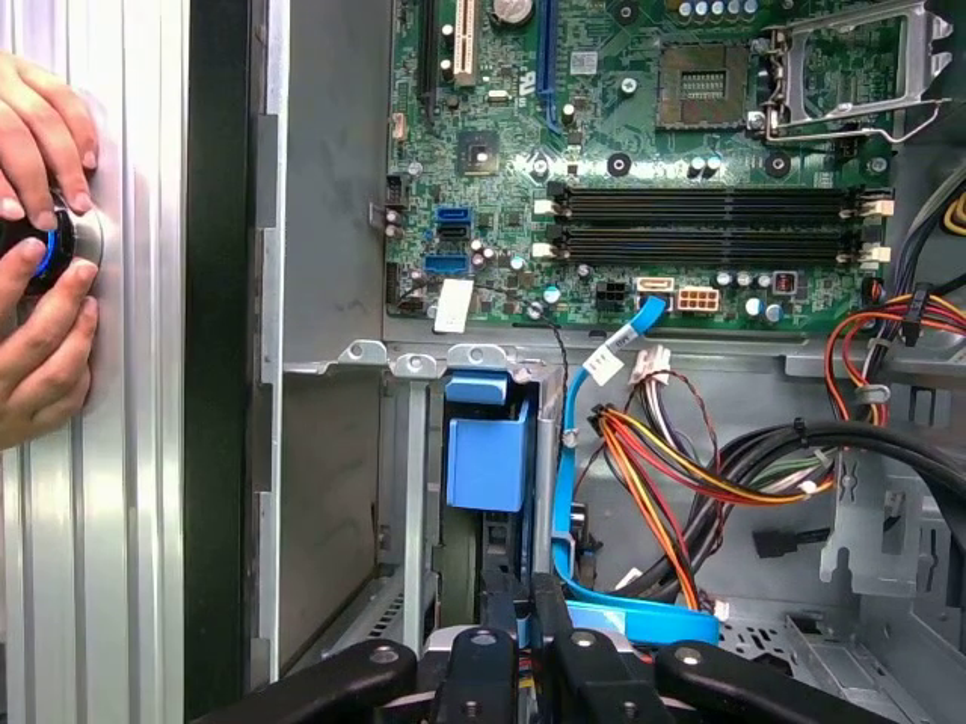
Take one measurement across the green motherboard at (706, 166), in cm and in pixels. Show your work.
True size: about 24.3 cm
Edge pixels: (388, 166), (889, 166)
Apparent size = 889 - 388 = 501 px
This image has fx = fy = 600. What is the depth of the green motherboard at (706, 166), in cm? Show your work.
Distance from the camera = focal length * true size / apparent size = 600 * 24.3 / 501 = 29.1 cm
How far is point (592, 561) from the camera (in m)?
0.311
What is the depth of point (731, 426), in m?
0.304
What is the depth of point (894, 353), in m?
0.264
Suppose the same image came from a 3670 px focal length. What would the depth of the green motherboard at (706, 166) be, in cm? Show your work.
Distance from the camera = focal length * true size / apparent size = 3670 * 24.3 / 501 = 178.0 cm
